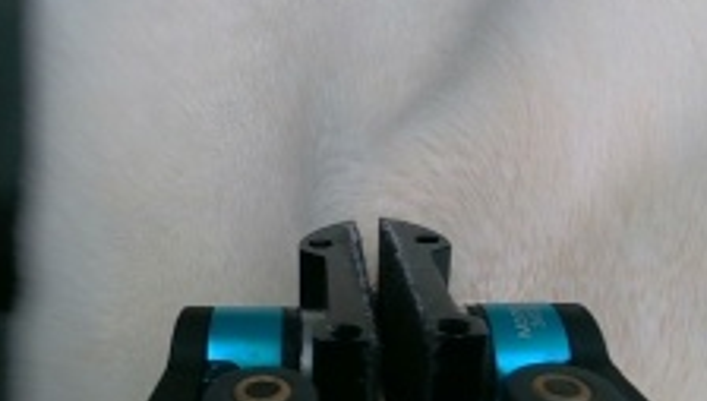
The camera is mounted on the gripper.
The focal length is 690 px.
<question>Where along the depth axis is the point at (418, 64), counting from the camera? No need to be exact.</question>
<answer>0.18 m.</answer>
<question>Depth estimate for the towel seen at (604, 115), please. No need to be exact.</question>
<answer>0.17 m.</answer>
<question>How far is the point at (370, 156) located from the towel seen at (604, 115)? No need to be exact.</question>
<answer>0.06 m.</answer>
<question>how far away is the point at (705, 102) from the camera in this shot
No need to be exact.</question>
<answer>0.17 m.</answer>
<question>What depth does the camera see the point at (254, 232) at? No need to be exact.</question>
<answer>0.17 m.</answer>
